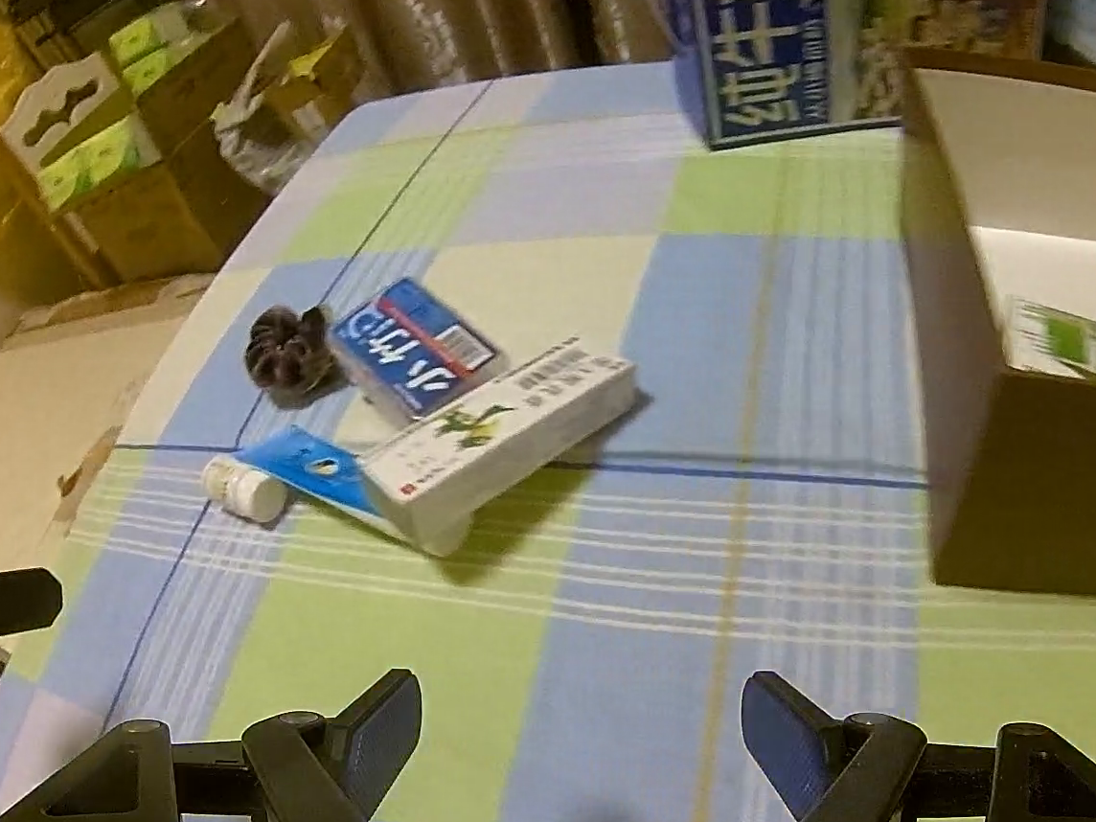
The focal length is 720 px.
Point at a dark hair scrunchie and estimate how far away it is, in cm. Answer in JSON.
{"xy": [287, 355], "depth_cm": 37.4}
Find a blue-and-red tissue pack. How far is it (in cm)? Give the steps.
Position in the image: (417, 349)
Opposite edges: (357, 385), (461, 318)
Size in pixels = sqrt((461 - 357)^2 + (385 - 318)^2) = 124 px
True size: about 5.8 cm
Depth = focal length * true size / size in pixels = 720 * 5.8 / 124 = 33.7 cm
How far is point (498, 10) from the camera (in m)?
1.249
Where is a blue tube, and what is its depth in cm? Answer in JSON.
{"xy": [316, 473], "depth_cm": 33.8}
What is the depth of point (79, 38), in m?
1.099
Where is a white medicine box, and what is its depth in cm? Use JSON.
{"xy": [508, 435], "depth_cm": 28.8}
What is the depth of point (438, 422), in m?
0.296
